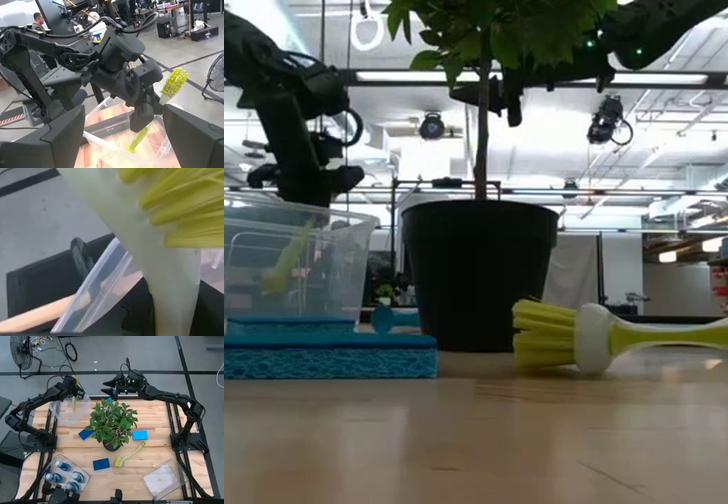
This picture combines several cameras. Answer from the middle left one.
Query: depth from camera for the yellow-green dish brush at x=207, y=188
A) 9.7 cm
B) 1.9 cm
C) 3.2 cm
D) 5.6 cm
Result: D) 5.6 cm
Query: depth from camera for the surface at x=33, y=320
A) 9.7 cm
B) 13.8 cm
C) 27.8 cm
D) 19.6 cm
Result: C) 27.8 cm
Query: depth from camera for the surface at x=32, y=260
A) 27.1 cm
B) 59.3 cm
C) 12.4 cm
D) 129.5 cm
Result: D) 129.5 cm
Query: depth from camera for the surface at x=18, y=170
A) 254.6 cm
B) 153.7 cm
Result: B) 153.7 cm
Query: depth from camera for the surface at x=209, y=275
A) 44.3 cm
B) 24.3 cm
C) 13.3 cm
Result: B) 24.3 cm
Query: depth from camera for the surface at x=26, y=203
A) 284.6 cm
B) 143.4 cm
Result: B) 143.4 cm
